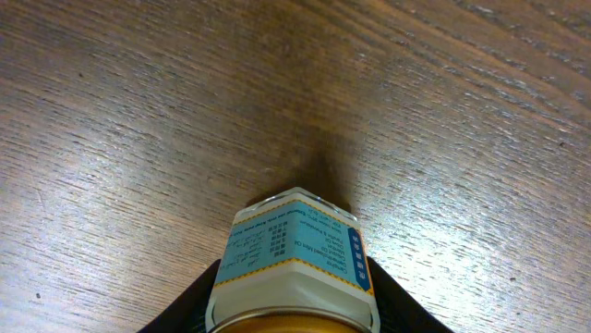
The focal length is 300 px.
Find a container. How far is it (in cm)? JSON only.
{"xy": [292, 287], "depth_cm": 6.4}
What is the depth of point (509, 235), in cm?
10.1
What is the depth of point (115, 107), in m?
0.085
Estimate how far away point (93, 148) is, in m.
0.092
